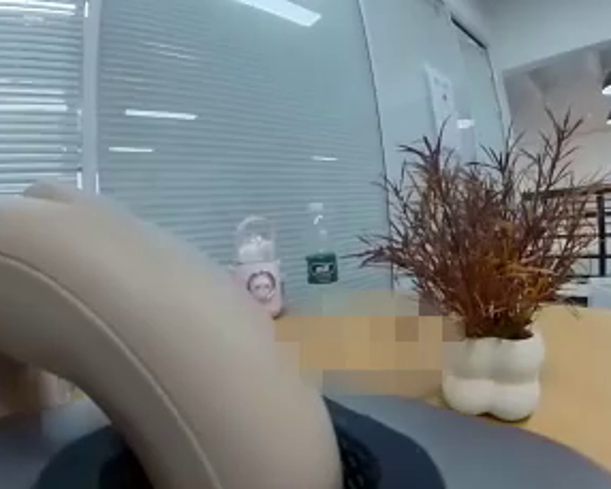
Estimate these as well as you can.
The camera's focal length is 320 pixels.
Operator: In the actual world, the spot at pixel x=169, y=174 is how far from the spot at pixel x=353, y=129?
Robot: 72.7 centimeters
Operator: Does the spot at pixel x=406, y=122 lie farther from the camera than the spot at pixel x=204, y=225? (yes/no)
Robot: yes
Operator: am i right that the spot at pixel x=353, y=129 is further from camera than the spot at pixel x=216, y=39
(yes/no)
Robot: yes
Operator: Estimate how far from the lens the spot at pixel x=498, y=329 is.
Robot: 26.4 centimeters
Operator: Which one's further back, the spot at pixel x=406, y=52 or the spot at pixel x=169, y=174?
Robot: the spot at pixel x=406, y=52
